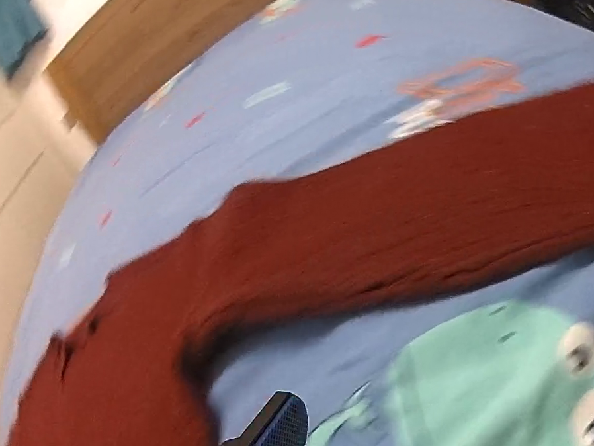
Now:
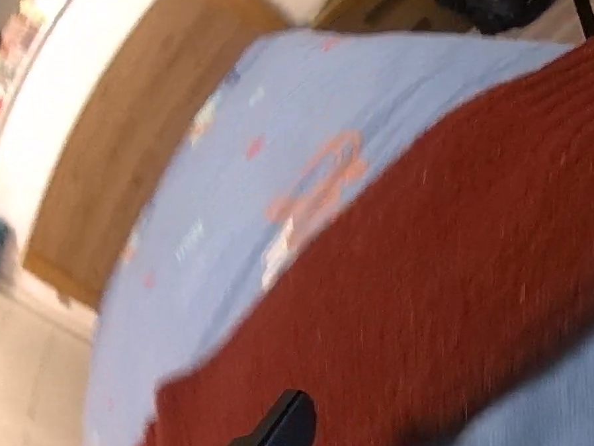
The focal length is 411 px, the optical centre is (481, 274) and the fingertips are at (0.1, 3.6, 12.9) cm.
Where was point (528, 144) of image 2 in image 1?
out of view
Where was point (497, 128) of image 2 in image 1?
out of view
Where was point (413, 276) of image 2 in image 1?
[582, 159]
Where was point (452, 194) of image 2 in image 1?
out of view
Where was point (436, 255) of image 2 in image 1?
out of view
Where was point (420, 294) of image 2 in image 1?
[589, 167]
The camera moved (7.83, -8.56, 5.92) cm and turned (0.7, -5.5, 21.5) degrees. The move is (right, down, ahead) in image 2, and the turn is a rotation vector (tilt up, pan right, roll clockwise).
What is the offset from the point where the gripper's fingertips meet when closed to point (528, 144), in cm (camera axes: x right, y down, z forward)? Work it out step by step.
Match in image 1: out of view, so can't triangulate
Depth: about 16.8 cm
Right of the camera: about 2.0 cm
Down from the camera: about -5.6 cm
Offset = (right, down, depth) - fingertips = (2.0, -5.6, 16.8) - (0.1, 3.6, 12.9) = (1.9, -9.2, 3.9) cm
Between the fingers? no
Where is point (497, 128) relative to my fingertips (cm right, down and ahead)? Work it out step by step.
Match in image 1: out of view, so can't triangulate
Depth: about 18.3 cm
Right of the camera: about 0.8 cm
Down from the camera: about -6.8 cm
Offset = (right, down, depth) - fingertips = (0.8, -6.8, 18.3) - (0.1, 3.6, 12.9) = (0.7, -10.4, 5.4) cm
Between the fingers? no
